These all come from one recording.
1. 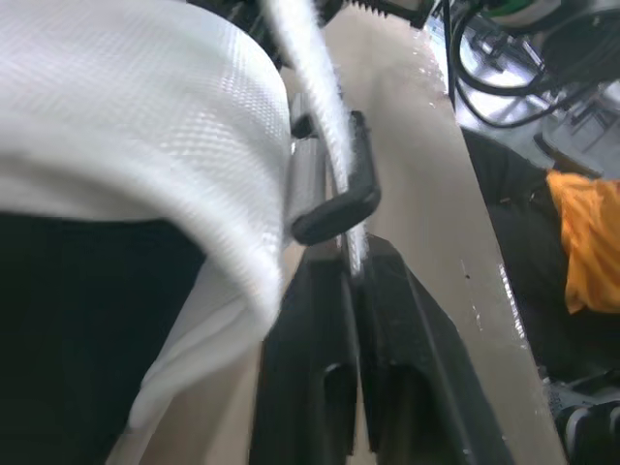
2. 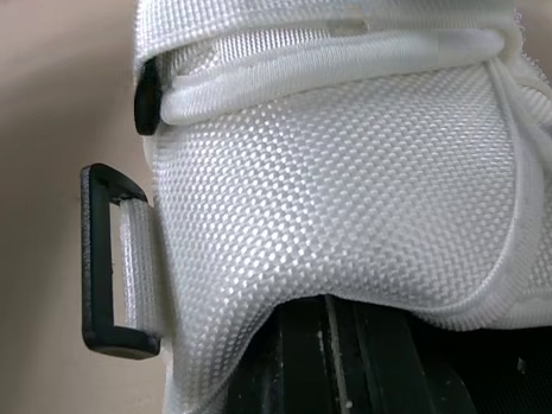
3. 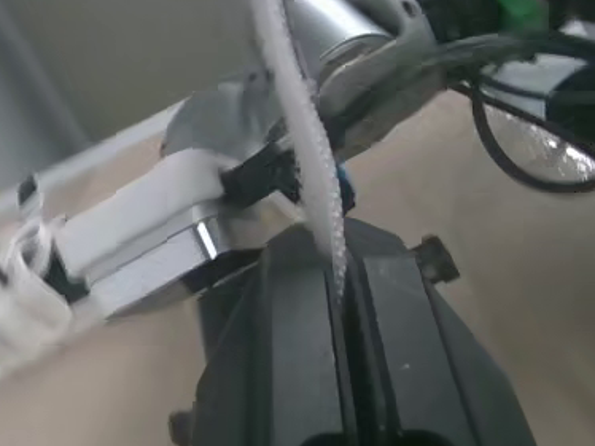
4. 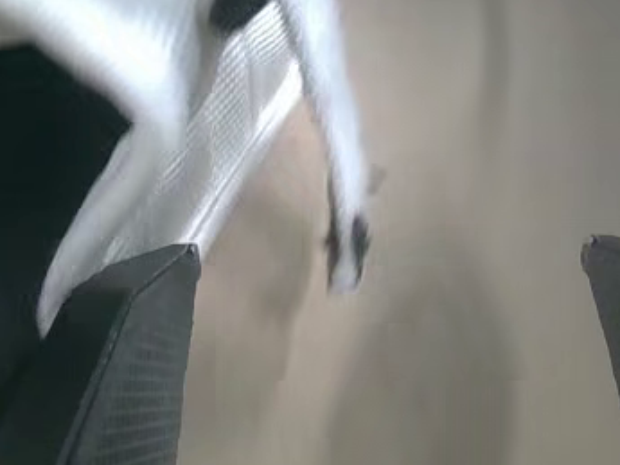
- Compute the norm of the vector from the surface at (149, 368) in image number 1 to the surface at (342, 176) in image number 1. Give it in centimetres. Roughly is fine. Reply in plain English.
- Close to 6 cm.
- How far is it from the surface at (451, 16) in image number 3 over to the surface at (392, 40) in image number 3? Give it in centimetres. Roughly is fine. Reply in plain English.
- Best guess: 3 cm.
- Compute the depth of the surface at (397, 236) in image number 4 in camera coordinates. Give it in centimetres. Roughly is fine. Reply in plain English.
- 13 cm or so.
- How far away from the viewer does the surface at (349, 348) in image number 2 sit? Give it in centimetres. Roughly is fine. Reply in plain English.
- 6 cm or so.
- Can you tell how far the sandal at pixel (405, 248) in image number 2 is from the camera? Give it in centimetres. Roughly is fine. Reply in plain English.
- 6 cm or so.
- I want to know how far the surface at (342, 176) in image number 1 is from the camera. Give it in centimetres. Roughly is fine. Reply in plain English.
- Somewhere near 7 cm.
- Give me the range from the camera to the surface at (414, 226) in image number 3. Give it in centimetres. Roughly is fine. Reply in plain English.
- I'd estimate 34 cm.
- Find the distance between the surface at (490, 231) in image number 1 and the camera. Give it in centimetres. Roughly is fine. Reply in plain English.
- The surface at (490, 231) in image number 1 sits about 20 cm away.
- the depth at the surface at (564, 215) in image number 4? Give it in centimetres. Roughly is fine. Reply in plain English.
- About 14 cm.
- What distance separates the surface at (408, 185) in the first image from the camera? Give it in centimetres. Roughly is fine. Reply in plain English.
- Close to 20 cm.
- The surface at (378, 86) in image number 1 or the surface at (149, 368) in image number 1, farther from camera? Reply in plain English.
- The surface at (378, 86) in image number 1 lies farther out.
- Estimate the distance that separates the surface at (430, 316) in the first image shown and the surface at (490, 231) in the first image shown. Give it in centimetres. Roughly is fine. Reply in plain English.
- approx 16 cm
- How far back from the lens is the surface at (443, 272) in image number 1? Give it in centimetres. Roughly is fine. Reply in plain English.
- Close to 16 cm.
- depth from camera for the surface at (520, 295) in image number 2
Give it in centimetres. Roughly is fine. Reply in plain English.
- Depth: 7 cm.
